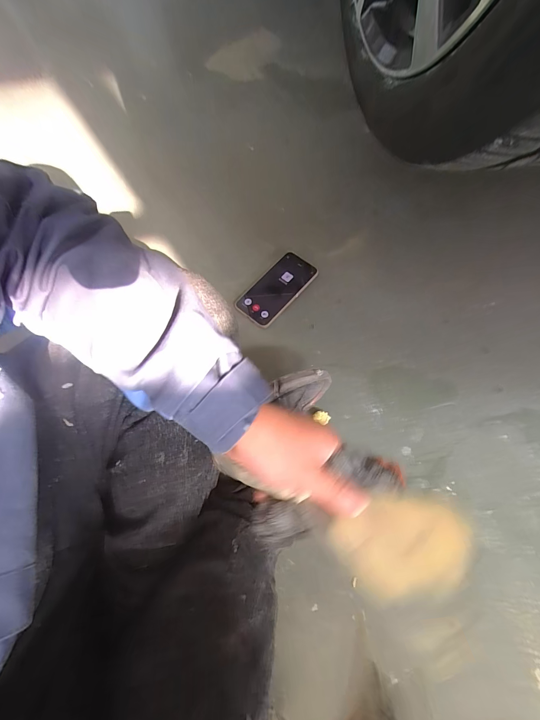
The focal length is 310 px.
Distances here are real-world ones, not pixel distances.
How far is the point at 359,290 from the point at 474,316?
0.209 metres

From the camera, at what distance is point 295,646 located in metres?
0.388

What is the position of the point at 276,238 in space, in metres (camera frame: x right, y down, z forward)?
(0.019, -0.376, 0.948)

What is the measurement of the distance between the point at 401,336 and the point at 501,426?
0.669 feet

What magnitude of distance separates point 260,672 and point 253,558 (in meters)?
0.090

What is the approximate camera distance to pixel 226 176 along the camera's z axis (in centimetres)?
87.9

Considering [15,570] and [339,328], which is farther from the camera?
[339,328]

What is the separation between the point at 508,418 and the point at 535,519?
0.466 feet

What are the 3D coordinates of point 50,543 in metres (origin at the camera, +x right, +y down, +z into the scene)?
(-0.203, 0.170, 0.285)

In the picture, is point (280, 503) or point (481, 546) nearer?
point (280, 503)

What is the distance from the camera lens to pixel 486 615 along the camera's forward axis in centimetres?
39.5

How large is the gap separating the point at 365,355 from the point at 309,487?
33.5cm

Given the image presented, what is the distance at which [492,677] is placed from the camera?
0.374m

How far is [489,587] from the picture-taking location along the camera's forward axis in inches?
15.92

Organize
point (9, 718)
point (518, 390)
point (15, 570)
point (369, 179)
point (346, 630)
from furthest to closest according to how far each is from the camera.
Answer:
1. point (369, 179)
2. point (518, 390)
3. point (346, 630)
4. point (9, 718)
5. point (15, 570)

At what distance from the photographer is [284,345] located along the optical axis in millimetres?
534

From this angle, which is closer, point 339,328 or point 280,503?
point 280,503

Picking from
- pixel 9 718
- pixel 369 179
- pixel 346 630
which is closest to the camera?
pixel 9 718

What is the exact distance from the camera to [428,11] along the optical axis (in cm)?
26.1

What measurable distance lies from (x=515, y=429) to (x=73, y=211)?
24.56 inches

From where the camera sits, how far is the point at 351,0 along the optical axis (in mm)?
386

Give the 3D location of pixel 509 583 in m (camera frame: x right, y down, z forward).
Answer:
(0.316, 0.295, 0.406)

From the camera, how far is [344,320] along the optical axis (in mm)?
544
